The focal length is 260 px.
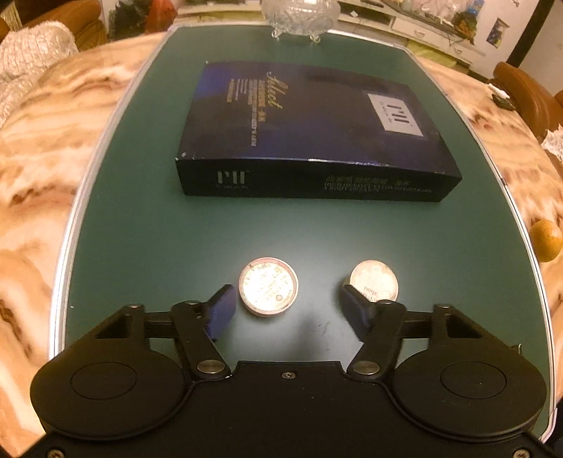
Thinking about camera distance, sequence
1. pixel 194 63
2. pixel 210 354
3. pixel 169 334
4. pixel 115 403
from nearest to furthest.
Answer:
pixel 115 403 → pixel 210 354 → pixel 169 334 → pixel 194 63

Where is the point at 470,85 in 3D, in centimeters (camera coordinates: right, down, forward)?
(53.1, -41.0, 54.3)

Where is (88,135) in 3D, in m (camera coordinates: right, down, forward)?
(-0.264, -0.121, 0.258)

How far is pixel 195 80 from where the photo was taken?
30.8 centimetres

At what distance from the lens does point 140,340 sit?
2.79 inches

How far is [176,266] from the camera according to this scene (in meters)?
0.192

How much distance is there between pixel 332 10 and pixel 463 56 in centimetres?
205.8

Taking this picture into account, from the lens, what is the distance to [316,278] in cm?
20.5

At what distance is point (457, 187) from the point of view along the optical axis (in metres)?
0.284

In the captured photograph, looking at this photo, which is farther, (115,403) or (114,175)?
(114,175)

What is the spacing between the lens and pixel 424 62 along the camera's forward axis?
0.526 metres

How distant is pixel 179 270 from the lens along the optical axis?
0.191 metres

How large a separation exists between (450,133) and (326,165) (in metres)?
0.285

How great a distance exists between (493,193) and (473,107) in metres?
0.317

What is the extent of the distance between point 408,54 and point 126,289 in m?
0.713

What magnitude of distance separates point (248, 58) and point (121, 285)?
0.368 meters

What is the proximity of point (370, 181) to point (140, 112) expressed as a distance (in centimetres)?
27.9

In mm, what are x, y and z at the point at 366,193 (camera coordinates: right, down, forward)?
(73, -31, 239)

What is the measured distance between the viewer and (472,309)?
209mm

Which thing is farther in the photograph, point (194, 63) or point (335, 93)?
point (194, 63)

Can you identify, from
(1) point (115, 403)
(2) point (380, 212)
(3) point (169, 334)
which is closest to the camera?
(1) point (115, 403)

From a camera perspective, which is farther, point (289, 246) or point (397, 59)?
point (397, 59)

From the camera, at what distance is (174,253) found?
19.6 centimetres
